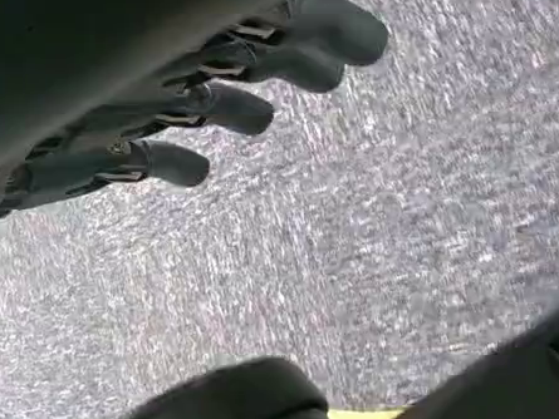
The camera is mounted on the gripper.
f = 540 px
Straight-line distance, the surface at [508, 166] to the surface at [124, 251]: 457 millimetres.
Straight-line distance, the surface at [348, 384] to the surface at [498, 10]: 361 millimetres.
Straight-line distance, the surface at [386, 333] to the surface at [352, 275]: 63 millimetres.
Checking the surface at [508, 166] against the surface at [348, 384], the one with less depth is the surface at [508, 166].
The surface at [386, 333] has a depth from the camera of 506 millimetres.
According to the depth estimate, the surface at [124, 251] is 677 millimetres from the camera.
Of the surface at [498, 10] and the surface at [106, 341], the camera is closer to the surface at [498, 10].
